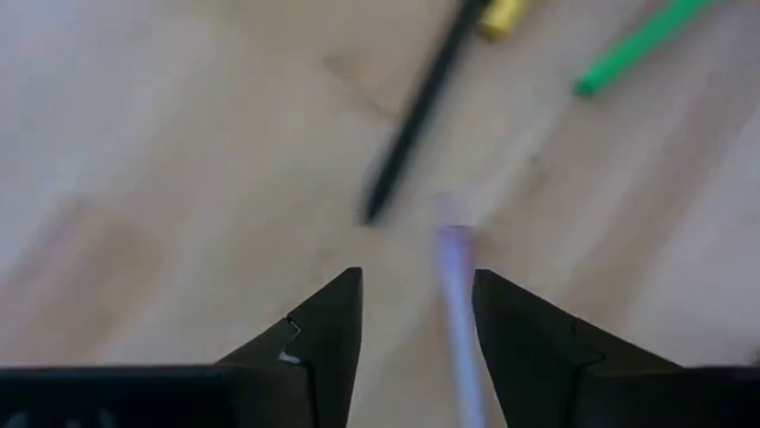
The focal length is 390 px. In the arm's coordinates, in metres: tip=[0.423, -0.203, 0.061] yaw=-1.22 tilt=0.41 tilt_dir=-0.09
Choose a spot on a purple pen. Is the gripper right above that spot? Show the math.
Purple pen: pixel (455, 297)
Where the gripper would land: (389, 268)
Error right in the image ≈ 0.027 m
Error up in the image ≈ -0.012 m
Image right, in the arm's axes = (cos(yaw), sin(yaw)) = (cos(-1.22), sin(-1.22)) = (0.344, -0.939)
Image up, in the arm's axes = (-sin(yaw), cos(yaw)) = (0.939, 0.344)
Move = error right · image right + error up · image up = 0.027 · (0.344, -0.939) + (-0.012) · (0.939, 0.344) = (-0.002, -0.029) m
Target = tip + move = (0.423, -0.203) + (-0.002, -0.029) = (0.421, -0.232) m
Distance to move = √((-0.002)² + (-0.029)²) = 0.029 m
Lined up (within 0.02 m)? 0.029 ≥ 0.02, so no
